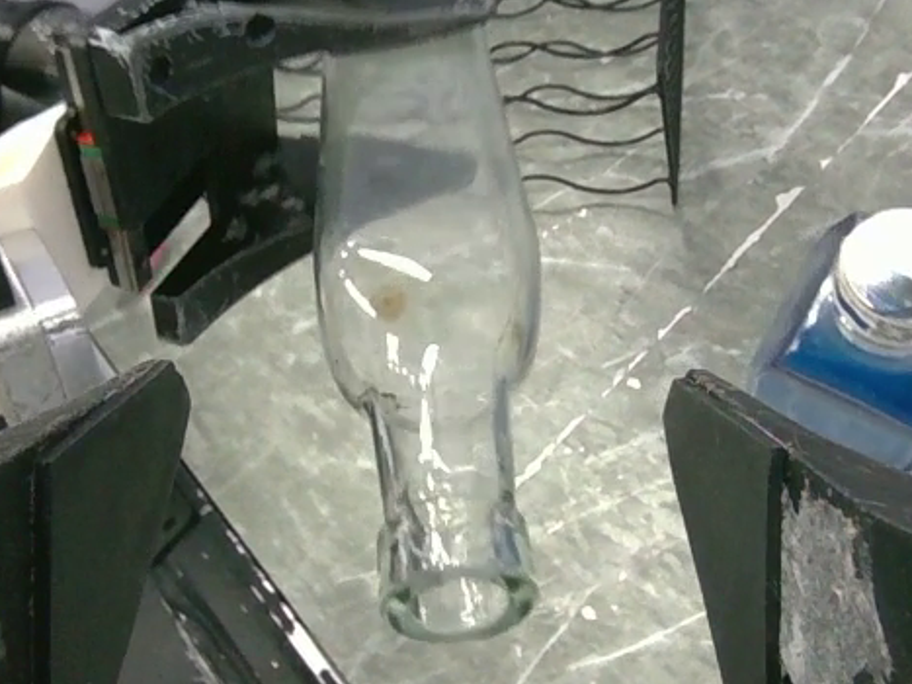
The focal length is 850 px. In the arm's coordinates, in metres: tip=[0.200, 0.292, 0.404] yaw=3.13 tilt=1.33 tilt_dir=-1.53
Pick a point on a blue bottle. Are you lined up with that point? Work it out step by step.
Blue bottle: at (895, 311)
Where the gripper would land if it went straight down: (495, 462)
Error right in the image ≈ 0.101 m
Error up in the image ≈ 0.039 m
Image right, in the arm's axes = (cos(yaw), sin(yaw)) = (cos(3.13), sin(3.13)) = (-1.000, 0.012)
Image up, in the arm's axes = (-sin(yaw), cos(yaw)) = (-0.012, -1.000)
Move = error right × image right + error up × image up = 0.101 × (-1.000, 0.012) + 0.039 × (-0.012, -1.000) = (-0.101, -0.038) m
Target = tip + move = (0.200, 0.292) + (-0.101, -0.038) = (0.099, 0.254) m
Distance to move = √((-0.101)² + (-0.038)²) = 0.108 m
Lined up (within 0.02 m)? 0.108 ≥ 0.02, so no
